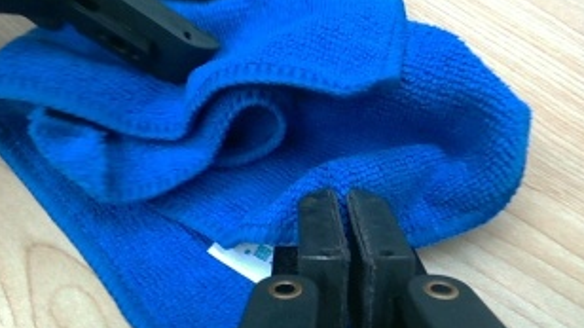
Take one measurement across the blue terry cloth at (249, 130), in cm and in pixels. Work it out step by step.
Real size ≈ 13.4 cm
Endpoints: (53, 218), (456, 38)
Apparent size = √((456 - 53)² + (218 - 38)²) = 441 px
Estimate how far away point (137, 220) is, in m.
0.130
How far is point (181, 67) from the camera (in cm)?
13.0
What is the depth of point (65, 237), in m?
0.134
